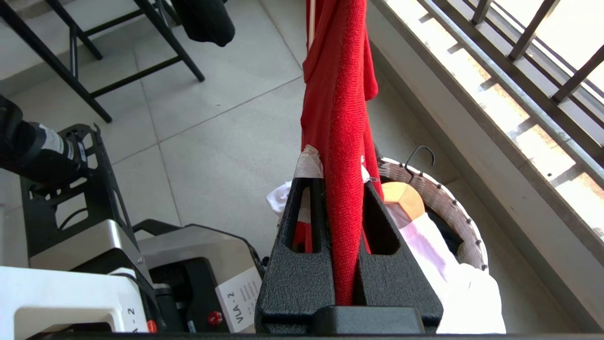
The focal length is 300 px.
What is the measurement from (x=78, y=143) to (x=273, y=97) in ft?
2.279

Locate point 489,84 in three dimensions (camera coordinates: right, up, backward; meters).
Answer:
(0.435, 0.198, -0.710)

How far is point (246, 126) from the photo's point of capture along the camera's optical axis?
1103mm

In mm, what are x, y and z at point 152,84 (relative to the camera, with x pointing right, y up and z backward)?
(-626, 352, -1267)

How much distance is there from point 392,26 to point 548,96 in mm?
447

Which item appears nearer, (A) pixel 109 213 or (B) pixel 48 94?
(A) pixel 109 213

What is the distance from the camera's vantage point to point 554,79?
2.040ft

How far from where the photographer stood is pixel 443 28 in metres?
0.802

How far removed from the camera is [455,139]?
0.840 m

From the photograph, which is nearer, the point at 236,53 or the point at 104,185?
the point at 104,185

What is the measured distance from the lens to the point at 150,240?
2.345 ft

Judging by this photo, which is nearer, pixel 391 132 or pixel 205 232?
pixel 205 232

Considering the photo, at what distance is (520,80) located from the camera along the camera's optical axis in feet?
2.163

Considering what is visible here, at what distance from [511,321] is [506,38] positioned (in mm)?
673

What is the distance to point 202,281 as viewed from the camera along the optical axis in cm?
65.4

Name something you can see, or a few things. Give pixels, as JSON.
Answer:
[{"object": "tan wooden hanger", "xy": [400, 196]}]

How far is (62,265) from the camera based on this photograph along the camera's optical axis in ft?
1.523

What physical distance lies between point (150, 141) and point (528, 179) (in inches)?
45.96
